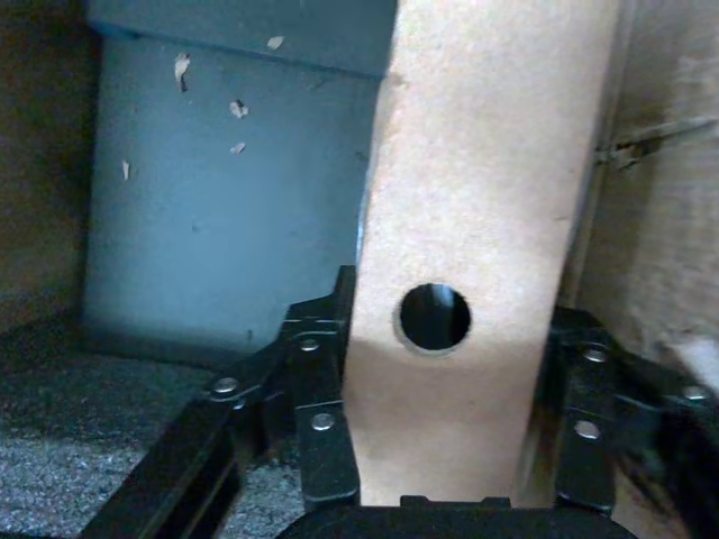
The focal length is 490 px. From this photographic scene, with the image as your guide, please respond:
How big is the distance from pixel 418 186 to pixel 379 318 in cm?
3.4

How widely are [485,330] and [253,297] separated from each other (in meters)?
0.20

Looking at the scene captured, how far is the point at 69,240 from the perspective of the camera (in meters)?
0.30

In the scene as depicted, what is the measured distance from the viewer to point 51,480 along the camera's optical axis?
206mm

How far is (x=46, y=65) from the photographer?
271mm

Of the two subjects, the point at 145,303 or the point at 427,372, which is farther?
the point at 145,303

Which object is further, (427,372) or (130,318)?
(130,318)

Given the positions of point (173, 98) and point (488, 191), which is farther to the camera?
point (173, 98)

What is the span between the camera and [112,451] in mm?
209

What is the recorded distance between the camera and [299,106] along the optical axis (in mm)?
275

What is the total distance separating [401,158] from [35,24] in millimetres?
247

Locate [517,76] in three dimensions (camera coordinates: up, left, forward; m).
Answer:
(0.044, -0.036, 0.110)

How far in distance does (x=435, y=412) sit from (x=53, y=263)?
26.4 centimetres

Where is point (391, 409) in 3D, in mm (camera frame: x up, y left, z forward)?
(-36, -8, 125)

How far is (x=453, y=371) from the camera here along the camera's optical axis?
0.399ft

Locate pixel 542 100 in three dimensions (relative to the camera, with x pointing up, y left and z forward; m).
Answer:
(0.039, -0.042, 0.110)

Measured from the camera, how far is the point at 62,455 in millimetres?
206

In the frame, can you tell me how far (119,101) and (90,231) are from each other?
0.251 feet

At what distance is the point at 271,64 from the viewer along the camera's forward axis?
27.1cm

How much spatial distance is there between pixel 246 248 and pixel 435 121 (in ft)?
0.65

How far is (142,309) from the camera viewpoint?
300mm
